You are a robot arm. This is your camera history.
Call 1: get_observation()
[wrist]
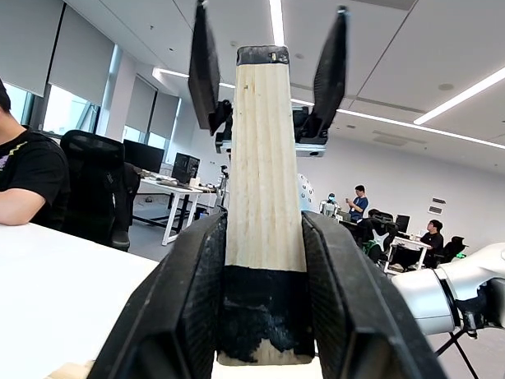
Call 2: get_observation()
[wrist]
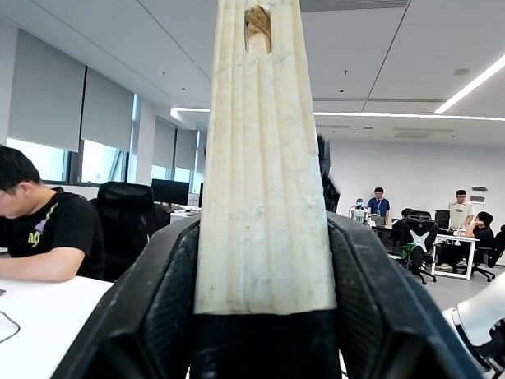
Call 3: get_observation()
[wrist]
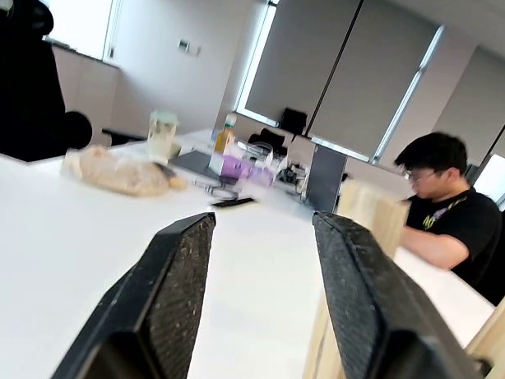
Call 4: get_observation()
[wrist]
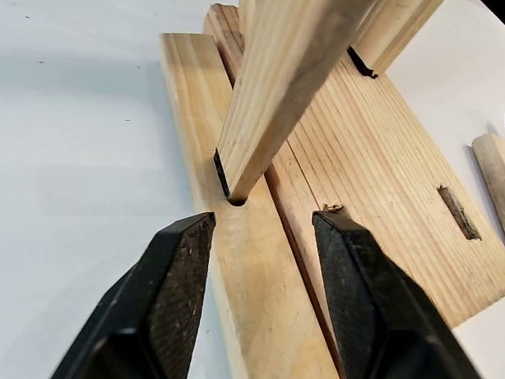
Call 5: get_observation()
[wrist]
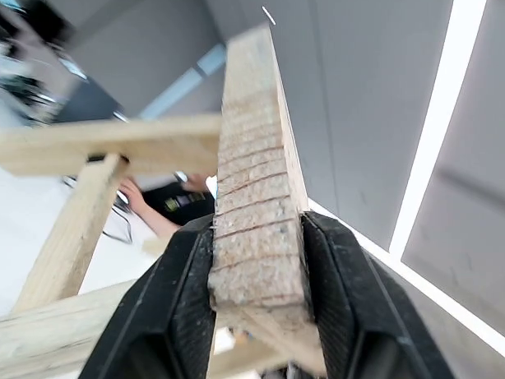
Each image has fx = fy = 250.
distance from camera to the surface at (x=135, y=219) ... 877 millimetres
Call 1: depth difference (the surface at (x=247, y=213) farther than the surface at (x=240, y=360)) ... 22 millimetres
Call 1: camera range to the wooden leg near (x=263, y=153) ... 110 millimetres
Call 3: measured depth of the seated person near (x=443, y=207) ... 973 millimetres
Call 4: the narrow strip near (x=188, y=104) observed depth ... 136 millimetres
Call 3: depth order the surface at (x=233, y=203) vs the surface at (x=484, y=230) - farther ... the surface at (x=484, y=230)
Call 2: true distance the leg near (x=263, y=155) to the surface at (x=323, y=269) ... 38 millimetres
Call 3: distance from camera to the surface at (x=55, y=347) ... 214 millimetres
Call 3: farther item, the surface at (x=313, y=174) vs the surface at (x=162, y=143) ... the surface at (x=313, y=174)
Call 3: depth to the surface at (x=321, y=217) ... 87 millimetres
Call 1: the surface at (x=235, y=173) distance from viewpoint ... 105 millimetres
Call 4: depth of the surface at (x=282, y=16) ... 59 millimetres
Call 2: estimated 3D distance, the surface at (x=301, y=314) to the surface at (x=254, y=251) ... 20 millimetres
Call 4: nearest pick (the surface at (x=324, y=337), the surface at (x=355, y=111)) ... the surface at (x=324, y=337)
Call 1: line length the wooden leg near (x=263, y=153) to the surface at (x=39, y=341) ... 486 millimetres
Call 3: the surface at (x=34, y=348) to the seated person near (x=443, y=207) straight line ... 1213 millimetres
